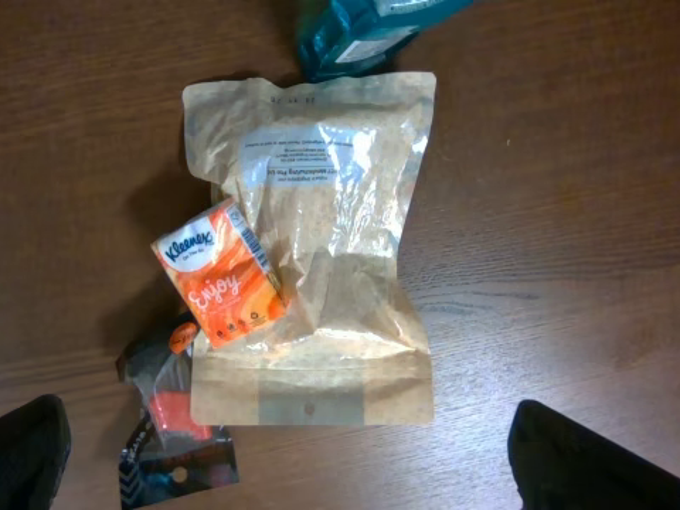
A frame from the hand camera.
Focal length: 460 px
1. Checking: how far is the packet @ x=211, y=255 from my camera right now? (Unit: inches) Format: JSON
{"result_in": 10.3}
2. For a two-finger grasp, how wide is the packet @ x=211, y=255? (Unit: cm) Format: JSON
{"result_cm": 5.4}
